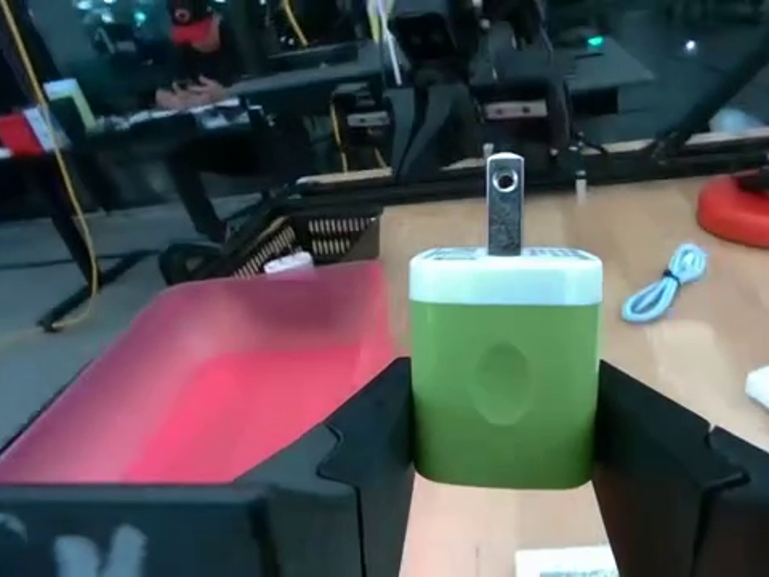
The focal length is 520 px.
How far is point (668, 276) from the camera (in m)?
0.43
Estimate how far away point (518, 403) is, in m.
0.09
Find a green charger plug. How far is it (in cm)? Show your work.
Pixel: (503, 385)
Edge pixels: (506, 154), (506, 488)
Size in pixels = 488 - 154 = 334 px
True size ≈ 6.1 cm
Depth = focal length · true size / size in pixels = 520 · 6.1 / 334 = 9.5 cm
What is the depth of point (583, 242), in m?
0.53
